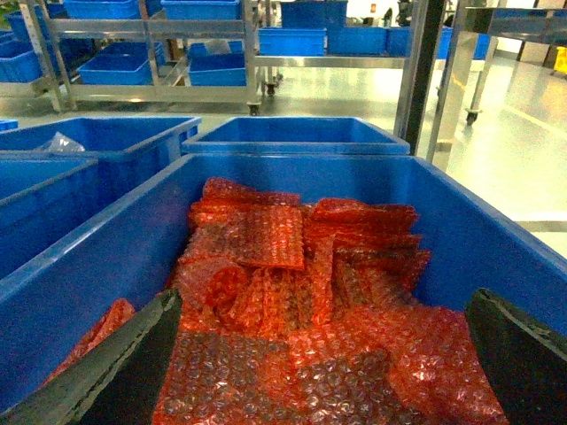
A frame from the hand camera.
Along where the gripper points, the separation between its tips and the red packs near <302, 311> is 15.7 centimetres.
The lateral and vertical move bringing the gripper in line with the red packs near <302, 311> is 0.0 centimetres left and 15.9 centimetres down.
